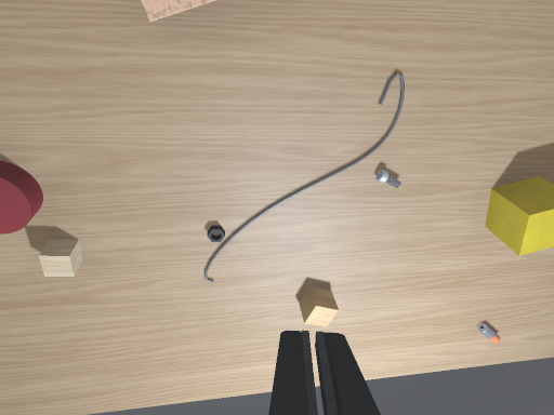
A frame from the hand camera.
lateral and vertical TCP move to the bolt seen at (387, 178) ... Right: 95 mm, then up: 18 mm.
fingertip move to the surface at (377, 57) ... Right: 68 mm, then up: 127 mm, then forward: 217 mm.
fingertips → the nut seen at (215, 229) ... 255 mm.
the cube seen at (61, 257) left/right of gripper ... Left.
